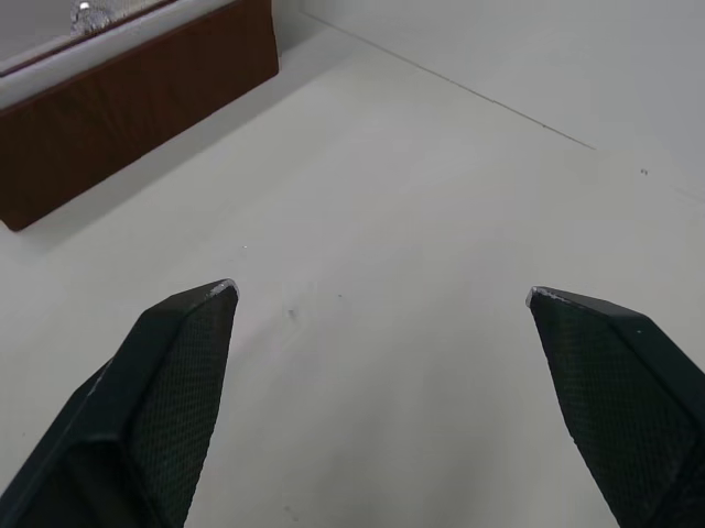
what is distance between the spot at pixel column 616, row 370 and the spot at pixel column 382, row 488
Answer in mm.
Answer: 80 millimetres
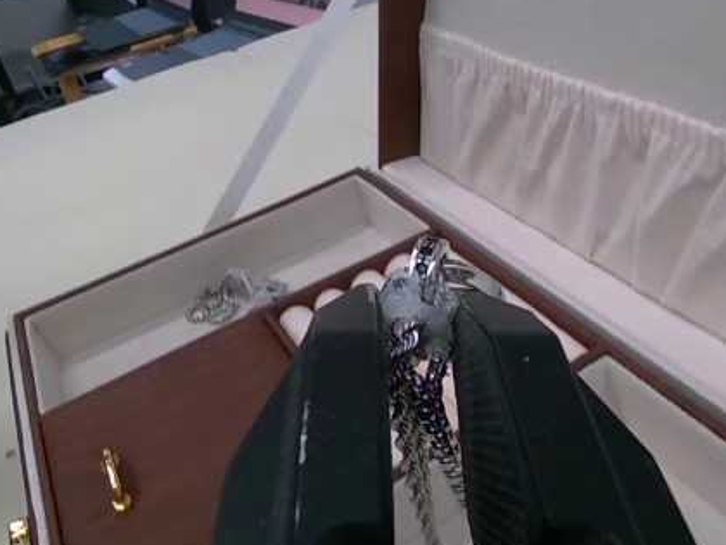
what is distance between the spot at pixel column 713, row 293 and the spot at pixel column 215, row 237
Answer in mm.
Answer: 178 millimetres
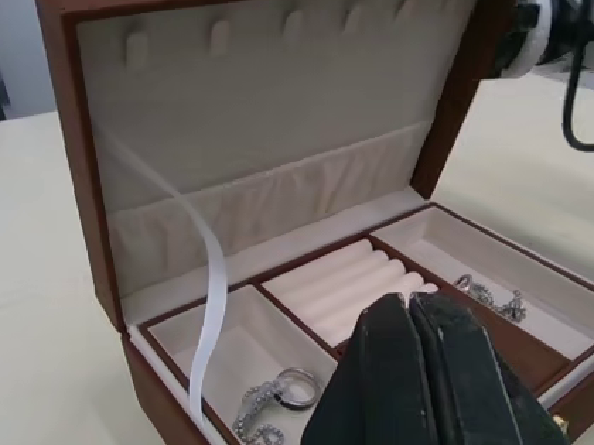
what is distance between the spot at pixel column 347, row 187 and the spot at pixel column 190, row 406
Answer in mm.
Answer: 187 millimetres
